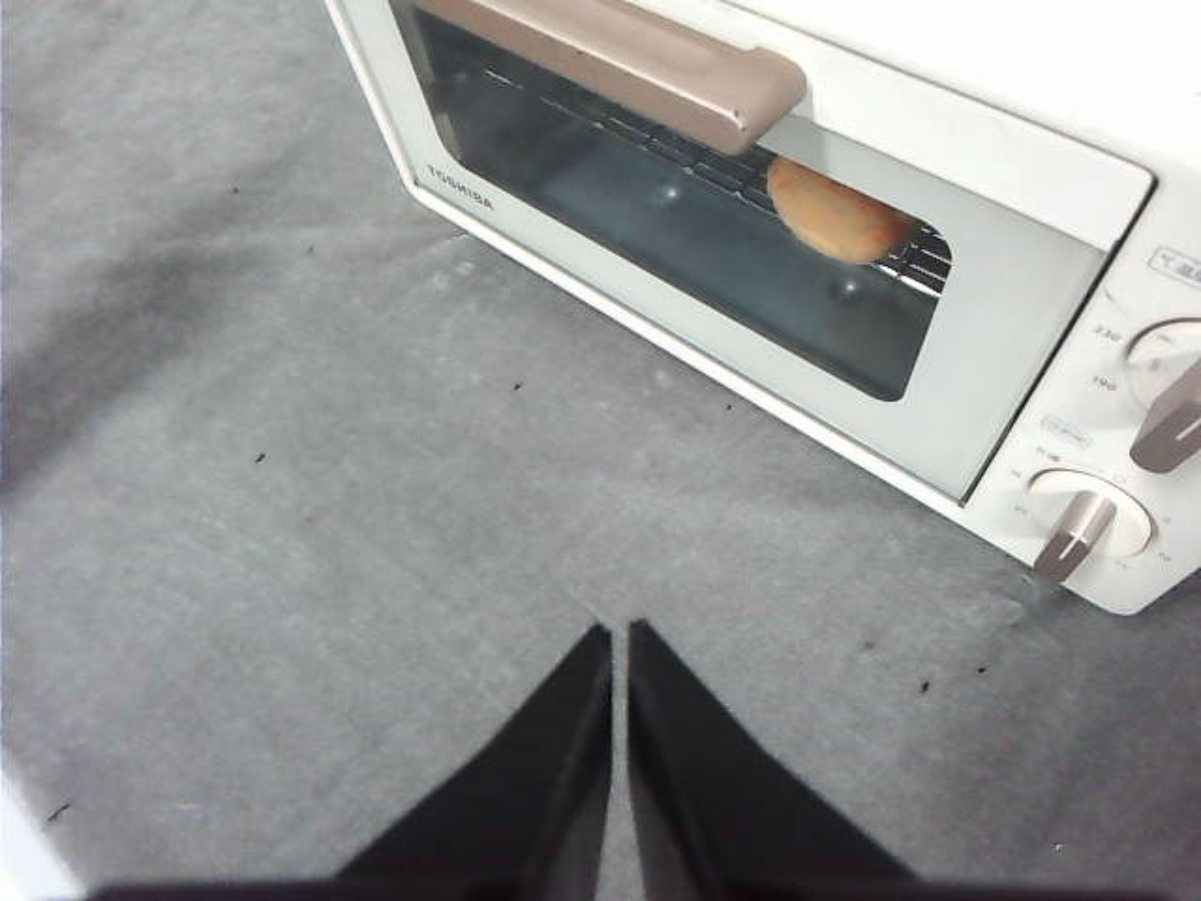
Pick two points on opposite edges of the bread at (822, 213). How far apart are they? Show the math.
Physical size ≈ 4.5 cm
Endpoints: (767, 188), (892, 246)
Size in pixels = √((892 − 767)² + (246 − 188)²) = 138 px
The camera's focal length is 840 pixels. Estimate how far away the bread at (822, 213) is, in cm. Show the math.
Depth = focal length × physical size / size in pixels = 840 × 4.5 / 138 = 27.4 cm
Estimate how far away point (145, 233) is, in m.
0.47
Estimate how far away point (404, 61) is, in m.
0.35
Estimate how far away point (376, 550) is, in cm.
36.4
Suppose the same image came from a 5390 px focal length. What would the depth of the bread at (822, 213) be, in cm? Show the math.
Depth = focal length × physical size / size in pixels = 5390 × 4.5 / 138 = 175.8 cm
